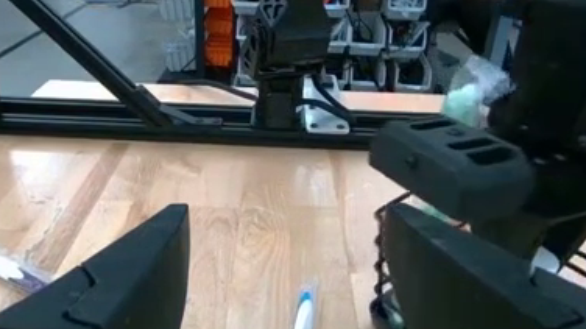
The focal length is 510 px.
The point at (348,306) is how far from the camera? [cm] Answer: Depth: 38.5 cm.
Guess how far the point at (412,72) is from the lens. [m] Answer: The depth is 2.308 m.
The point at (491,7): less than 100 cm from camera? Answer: No.
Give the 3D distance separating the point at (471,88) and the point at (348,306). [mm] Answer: That's roughly 195 mm.
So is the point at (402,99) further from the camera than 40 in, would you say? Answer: No.
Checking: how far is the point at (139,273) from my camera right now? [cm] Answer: 7.1 cm, roughly.
